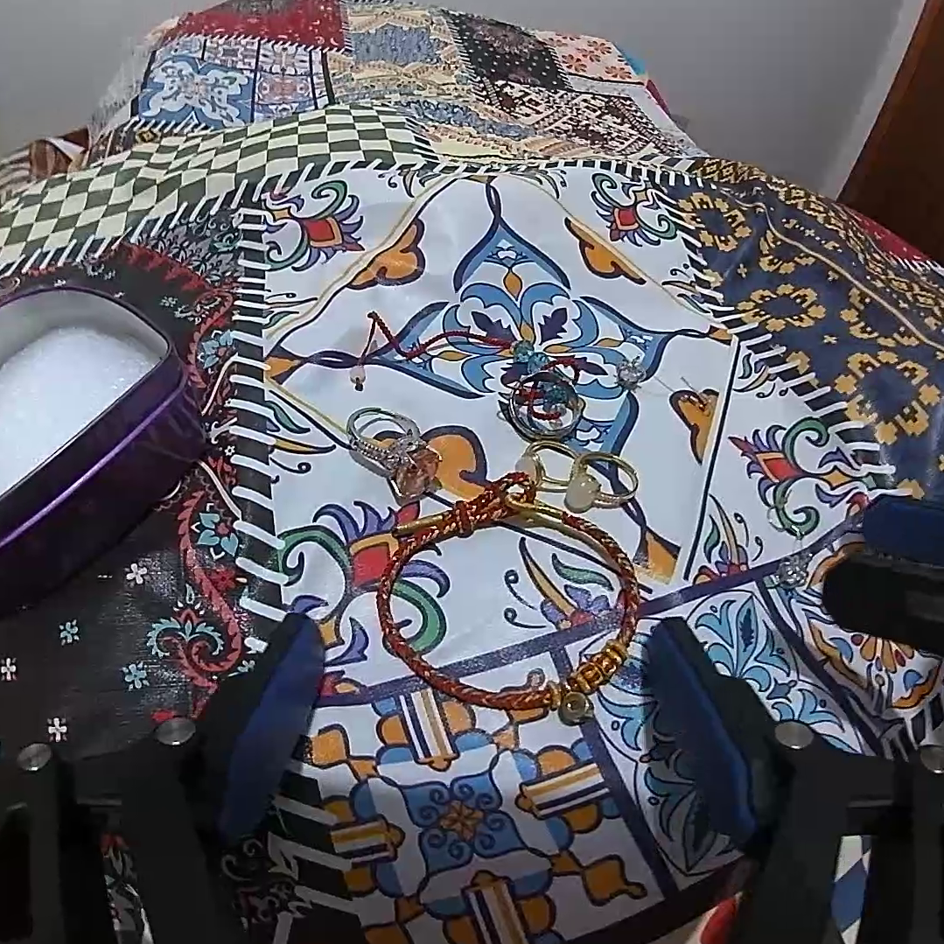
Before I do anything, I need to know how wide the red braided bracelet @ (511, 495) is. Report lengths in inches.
2.6 in, roughly.
